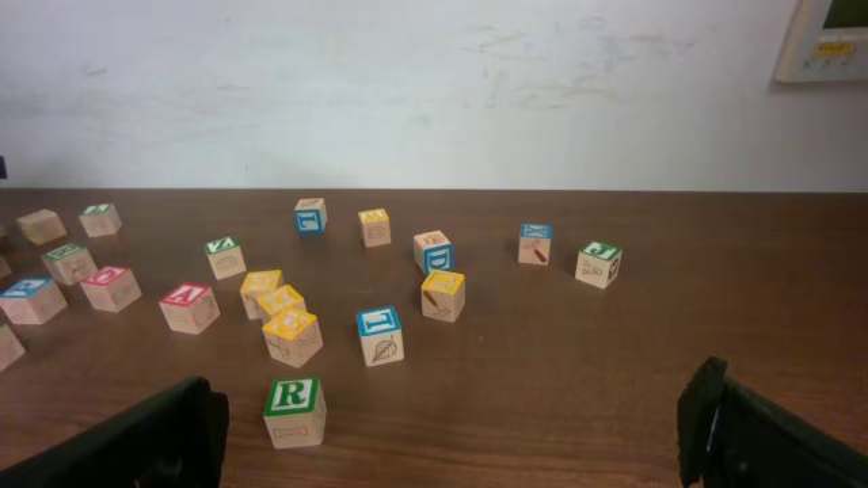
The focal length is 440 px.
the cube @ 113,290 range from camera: 0.404 m.
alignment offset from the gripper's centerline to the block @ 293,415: 0.084 m left and 0.135 m down.
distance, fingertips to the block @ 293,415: 0.203 m.
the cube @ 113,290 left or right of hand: Left.
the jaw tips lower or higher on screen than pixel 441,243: Lower.
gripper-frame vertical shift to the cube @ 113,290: 0.137 m down.
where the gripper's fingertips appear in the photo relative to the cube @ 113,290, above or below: Below.
